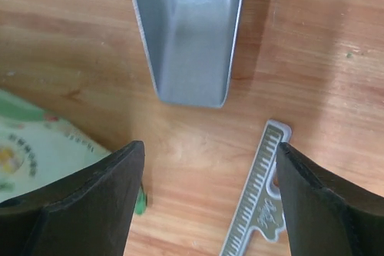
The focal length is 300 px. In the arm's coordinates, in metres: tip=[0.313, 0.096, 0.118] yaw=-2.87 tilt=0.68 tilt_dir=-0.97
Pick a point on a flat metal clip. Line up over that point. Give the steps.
Flat metal clip: at (259, 209)
Going straight down, the gripper lands at: (246, 107)
Offset right in the image ≈ 0.014 m
Offset up in the image ≈ -0.086 m
Image right, in the arm's axes = (cos(yaw), sin(yaw)) = (cos(-2.87), sin(-2.87)) = (-0.963, -0.268)
Image up, in the arm's axes = (-sin(yaw), cos(yaw)) = (0.268, -0.963)
Move = offset right × image right + offset up × image up = 0.014 × (-0.963, -0.268) + (-0.086) × (0.268, -0.963) = (-0.037, 0.079) m
New position = tip + move = (0.313, 0.096) + (-0.037, 0.079) = (0.276, 0.175) m
Distance to move = √((-0.037)² + 0.079²) = 0.087 m
Lined up before moving (within 0.02 m)? 0.087 ≥ 0.02, so no
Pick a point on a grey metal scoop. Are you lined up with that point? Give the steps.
Grey metal scoop: at (190, 14)
Going straight down, the gripper lands at: (246, 107)
Offset right in the image ≈ -0.044 m
Offset up in the image ≈ 0.073 m
Image right, in the arm's axes = (cos(yaw), sin(yaw)) = (cos(-2.87), sin(-2.87)) = (-0.963, -0.268)
Image up, in the arm's axes = (-sin(yaw), cos(yaw)) = (0.268, -0.963)
Move = offset right × image right + offset up × image up = -0.044 × (-0.963, -0.268) + 0.073 × (0.268, -0.963) = (0.062, -0.059) m
New position = tip + move = (0.313, 0.096) + (0.062, -0.059) = (0.375, 0.037) m
Distance to move = √(0.062² + (-0.059)²) = 0.086 m
Lined up (within 0.02 m)? 0.086 ≥ 0.02, so no
